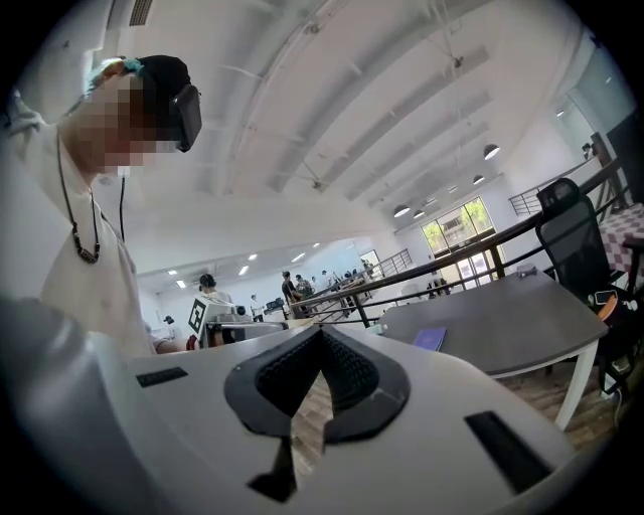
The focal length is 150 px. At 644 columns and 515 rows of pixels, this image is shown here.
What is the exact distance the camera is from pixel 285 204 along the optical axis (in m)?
3.66

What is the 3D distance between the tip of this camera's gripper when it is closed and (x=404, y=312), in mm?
1283

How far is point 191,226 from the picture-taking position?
2150 mm

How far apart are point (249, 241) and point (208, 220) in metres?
0.85

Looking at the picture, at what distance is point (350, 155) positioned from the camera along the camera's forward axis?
135.32 inches

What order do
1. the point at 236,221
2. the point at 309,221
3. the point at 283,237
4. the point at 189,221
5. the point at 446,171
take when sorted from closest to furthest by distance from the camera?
the point at 189,221, the point at 236,221, the point at 283,237, the point at 309,221, the point at 446,171

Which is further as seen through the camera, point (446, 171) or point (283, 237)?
point (446, 171)

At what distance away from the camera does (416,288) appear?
7.17 m

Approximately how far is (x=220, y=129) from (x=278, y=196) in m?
2.12

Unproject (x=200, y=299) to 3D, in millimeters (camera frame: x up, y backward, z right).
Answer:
(-86, -234, -231)

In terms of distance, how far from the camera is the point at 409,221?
6.74 meters

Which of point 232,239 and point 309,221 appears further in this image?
point 309,221

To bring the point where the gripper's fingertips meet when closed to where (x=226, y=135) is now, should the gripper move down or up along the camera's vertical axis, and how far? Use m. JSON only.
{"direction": "up", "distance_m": 1.708}

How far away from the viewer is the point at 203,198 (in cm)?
240.4

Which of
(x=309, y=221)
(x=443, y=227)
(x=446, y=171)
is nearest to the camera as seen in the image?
(x=309, y=221)

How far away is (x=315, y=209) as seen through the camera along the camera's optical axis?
14.086 feet

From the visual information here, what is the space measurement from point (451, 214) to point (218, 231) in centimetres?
885.6

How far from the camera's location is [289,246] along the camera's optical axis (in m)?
3.35

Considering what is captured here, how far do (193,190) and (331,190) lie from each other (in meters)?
3.80

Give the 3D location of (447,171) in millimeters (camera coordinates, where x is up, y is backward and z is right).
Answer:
(3482, -4941, 5227)

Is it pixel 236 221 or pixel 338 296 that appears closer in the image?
pixel 338 296

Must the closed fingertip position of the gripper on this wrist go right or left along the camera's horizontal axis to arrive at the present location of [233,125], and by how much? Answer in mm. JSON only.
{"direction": "left", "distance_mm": 1175}

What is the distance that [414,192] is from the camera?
6124 millimetres

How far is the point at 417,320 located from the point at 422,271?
472 millimetres

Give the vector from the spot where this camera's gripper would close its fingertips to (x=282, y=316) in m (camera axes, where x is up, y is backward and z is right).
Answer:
(-1.202, -2.750, -0.822)

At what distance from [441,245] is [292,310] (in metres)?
7.32

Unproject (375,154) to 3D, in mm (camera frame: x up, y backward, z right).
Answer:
(2721, -3630, 1425)
